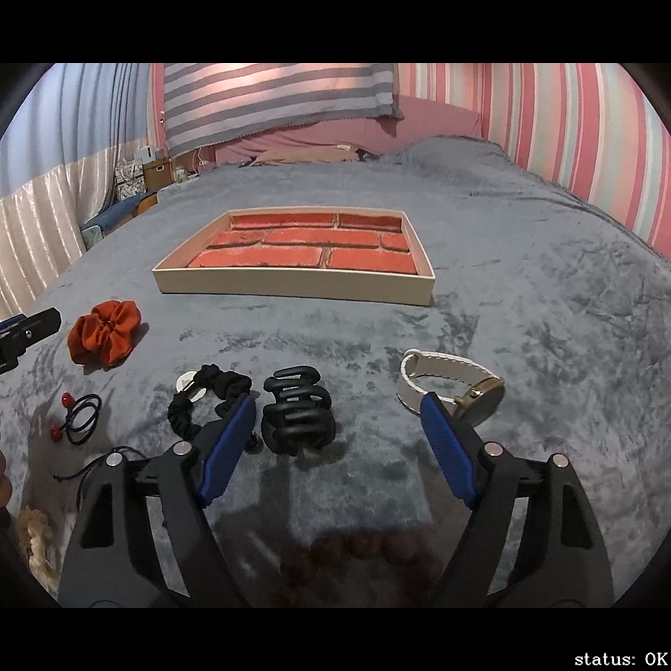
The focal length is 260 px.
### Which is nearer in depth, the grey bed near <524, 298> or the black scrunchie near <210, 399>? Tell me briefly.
Closer: the black scrunchie

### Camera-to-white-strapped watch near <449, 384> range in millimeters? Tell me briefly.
186mm from the camera.

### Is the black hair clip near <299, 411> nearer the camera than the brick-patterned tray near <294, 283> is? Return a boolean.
true

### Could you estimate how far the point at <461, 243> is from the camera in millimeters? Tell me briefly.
391mm.

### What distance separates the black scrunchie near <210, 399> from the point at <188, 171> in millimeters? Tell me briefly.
About 2242mm apart.

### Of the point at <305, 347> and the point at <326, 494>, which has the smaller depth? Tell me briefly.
The point at <326, 494> is nearer the lens.

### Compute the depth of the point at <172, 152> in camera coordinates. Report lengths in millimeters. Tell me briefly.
1384mm or so.

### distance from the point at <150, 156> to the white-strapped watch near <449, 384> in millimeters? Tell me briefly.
Somewhere around 2456mm.

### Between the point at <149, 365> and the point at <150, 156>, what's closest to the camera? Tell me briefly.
The point at <149, 365>, by the look of it.

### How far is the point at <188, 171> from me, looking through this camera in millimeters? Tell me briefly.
About 1576mm from the camera.

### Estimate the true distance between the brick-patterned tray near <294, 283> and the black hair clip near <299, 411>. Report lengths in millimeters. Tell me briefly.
Around 158mm, point to point.

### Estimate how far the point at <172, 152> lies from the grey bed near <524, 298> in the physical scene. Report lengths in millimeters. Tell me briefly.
Around 2329mm.

